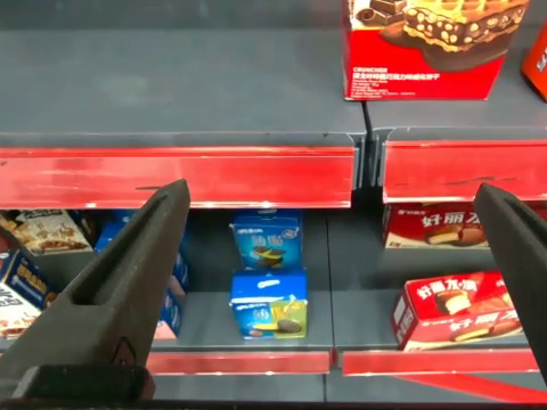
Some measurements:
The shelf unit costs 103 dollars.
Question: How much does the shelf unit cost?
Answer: The shelf unit costs 103 dollars.

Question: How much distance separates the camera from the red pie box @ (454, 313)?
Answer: around 456 millimeters

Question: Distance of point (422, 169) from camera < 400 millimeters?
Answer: yep

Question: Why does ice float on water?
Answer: Ice floats because it is less dense than liquid water.

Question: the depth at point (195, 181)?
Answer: around 246 millimeters

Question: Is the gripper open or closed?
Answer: It's open.

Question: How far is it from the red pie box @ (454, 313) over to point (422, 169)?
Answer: around 309 millimeters

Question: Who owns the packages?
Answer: Can't tell from the photo.

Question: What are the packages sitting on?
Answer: They are sitting on dark grey store-style shelves with red front edges.

